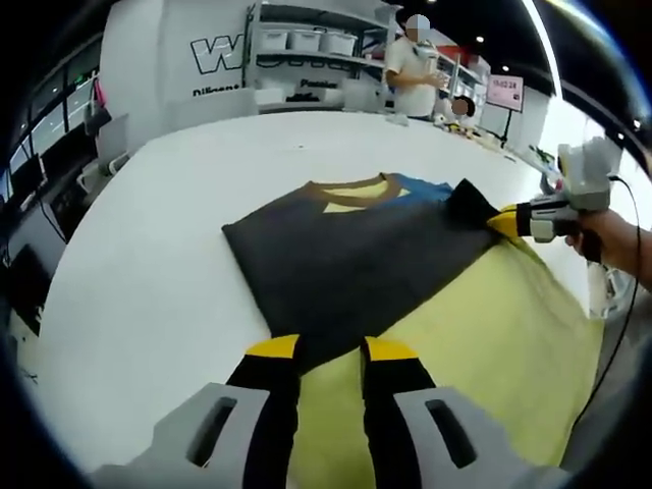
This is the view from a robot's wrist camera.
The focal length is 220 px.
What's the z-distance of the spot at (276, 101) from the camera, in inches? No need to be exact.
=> Estimated at 65 inches.
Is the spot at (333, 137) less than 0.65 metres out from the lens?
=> yes
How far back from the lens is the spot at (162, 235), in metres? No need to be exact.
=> 0.18 metres, roughly.
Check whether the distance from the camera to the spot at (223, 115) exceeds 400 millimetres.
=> yes
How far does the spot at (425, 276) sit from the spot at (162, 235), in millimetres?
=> approx 264 millimetres
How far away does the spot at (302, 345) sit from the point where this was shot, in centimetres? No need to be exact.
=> 11 centimetres.
